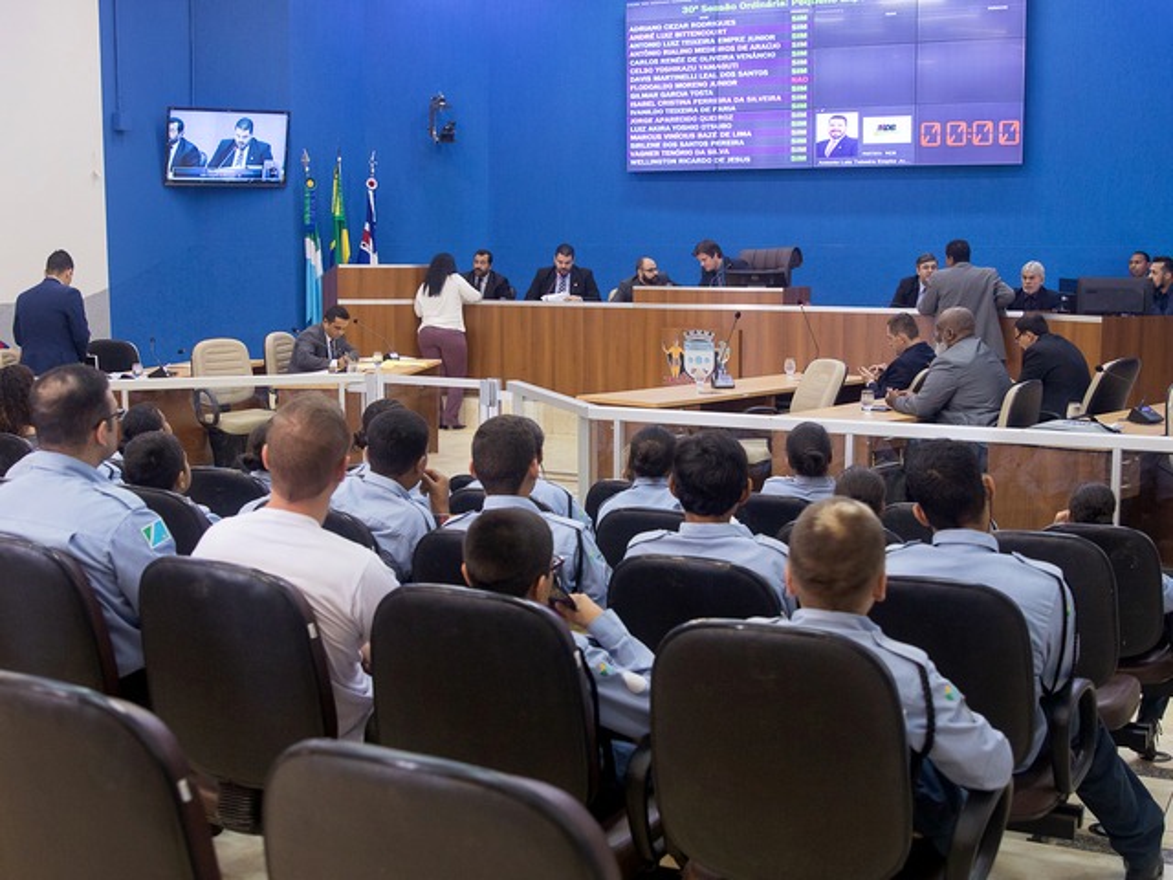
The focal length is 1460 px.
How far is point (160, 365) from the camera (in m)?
8.836
